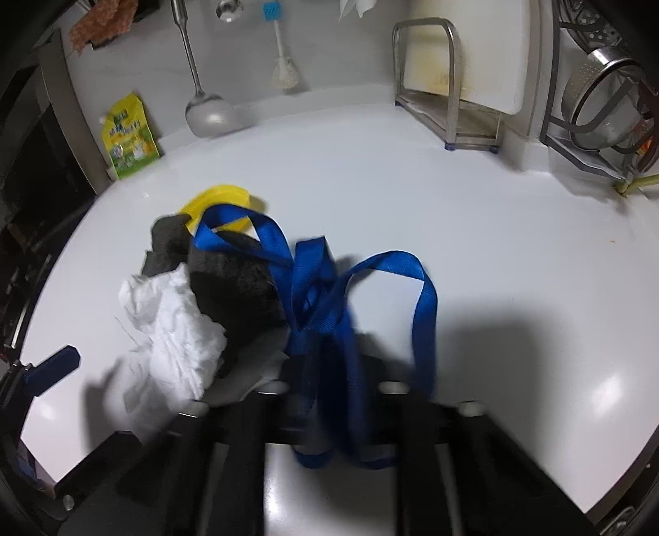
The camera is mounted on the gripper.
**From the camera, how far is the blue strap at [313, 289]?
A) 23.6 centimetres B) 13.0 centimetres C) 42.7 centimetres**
B) 13.0 centimetres

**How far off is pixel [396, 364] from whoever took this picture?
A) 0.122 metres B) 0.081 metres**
A) 0.122 metres

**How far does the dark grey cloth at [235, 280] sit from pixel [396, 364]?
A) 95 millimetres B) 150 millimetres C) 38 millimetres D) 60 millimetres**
A) 95 millimetres

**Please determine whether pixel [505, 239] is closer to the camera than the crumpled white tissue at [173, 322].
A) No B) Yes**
A) No

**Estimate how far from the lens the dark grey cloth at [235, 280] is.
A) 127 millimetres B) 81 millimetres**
A) 127 millimetres

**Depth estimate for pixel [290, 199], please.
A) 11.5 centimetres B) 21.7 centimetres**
B) 21.7 centimetres

